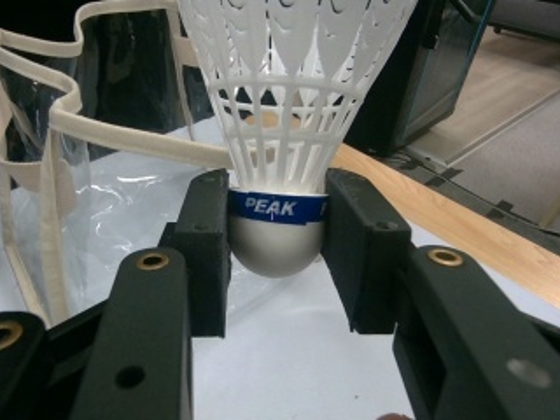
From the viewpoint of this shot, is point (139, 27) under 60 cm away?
yes
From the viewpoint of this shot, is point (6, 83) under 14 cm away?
no
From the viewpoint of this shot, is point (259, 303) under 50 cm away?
yes
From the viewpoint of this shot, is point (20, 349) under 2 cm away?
no
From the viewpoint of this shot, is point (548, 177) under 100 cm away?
no
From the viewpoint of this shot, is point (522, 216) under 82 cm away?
no
